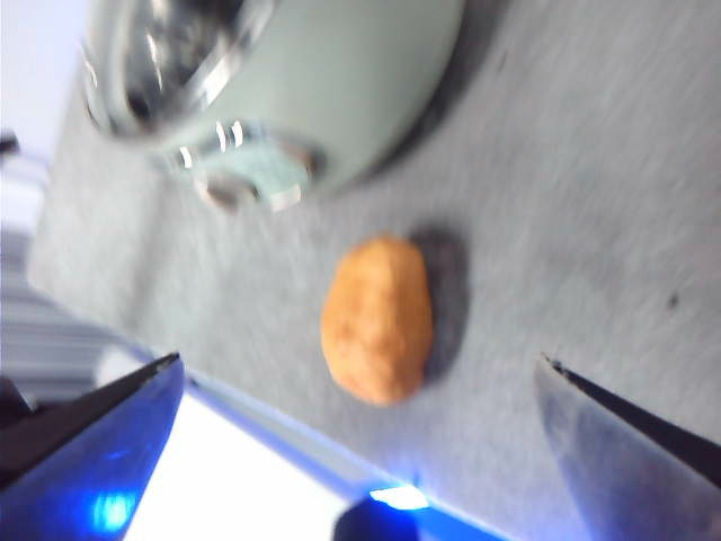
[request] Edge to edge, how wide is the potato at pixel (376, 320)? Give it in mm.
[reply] 63 mm.
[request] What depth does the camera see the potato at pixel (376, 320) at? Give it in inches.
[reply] 10.5 in.
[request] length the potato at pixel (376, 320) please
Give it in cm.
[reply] 9.2 cm.
